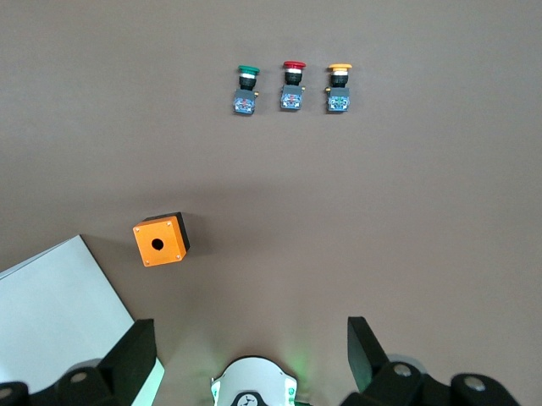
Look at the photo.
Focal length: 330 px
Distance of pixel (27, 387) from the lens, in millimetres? I'd say 103 millimetres.
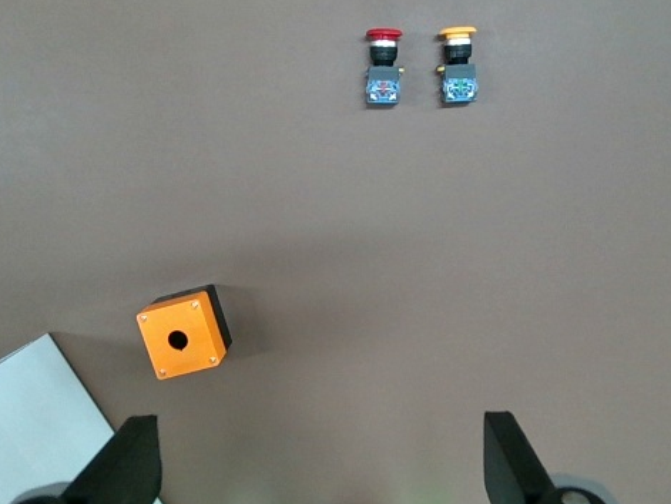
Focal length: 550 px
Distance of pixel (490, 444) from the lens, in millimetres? I'd say 141 millimetres.
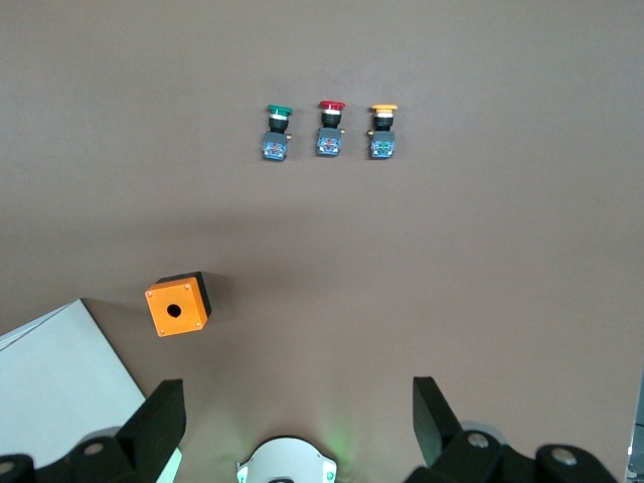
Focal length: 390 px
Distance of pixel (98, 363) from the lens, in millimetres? I'd say 616 millimetres.
